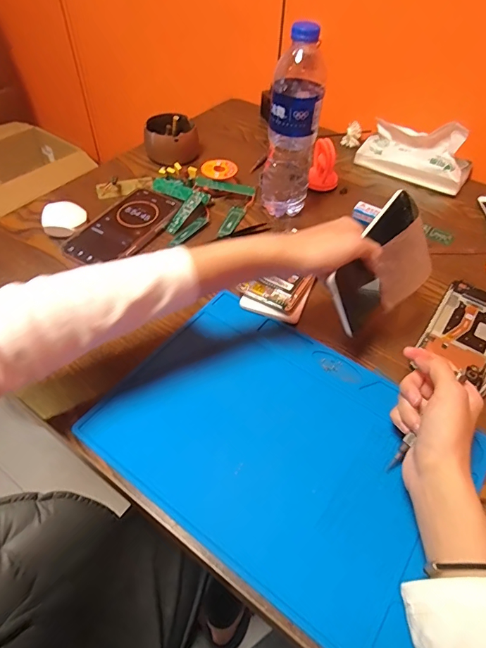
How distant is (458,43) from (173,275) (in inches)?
37.42

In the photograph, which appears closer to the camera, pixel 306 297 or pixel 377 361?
pixel 377 361

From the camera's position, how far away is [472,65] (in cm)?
89.7

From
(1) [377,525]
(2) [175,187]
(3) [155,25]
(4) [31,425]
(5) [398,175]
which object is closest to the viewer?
(1) [377,525]

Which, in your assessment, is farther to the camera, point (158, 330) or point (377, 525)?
point (158, 330)

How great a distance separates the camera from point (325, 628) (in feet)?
0.97

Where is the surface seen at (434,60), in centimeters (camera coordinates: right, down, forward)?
(42.6, -58.6, 92.0)

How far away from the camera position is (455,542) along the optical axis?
27.5cm

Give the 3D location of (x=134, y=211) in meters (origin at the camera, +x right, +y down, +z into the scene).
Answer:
(-0.151, -0.157, 0.575)

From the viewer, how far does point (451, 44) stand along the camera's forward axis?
0.90 m

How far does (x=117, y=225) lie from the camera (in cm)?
56.1

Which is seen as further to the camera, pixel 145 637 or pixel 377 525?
pixel 145 637

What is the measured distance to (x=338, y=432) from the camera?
1.279 feet

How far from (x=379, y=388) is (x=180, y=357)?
207mm

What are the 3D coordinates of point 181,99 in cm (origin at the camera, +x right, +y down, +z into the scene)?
(-23.8, -86.7, 159.5)

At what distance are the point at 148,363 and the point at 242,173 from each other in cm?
39.8

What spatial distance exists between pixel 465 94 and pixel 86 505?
1.14 m

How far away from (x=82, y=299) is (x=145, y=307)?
4.7 centimetres

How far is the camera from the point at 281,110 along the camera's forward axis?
0.49 metres

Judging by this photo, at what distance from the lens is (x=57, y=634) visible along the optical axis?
47.0 centimetres

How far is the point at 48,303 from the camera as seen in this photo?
1.003 ft

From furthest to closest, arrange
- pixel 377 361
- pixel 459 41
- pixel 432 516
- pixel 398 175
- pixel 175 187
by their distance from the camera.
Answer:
pixel 459 41
pixel 398 175
pixel 175 187
pixel 377 361
pixel 432 516

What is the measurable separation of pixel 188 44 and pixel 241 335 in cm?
146.9
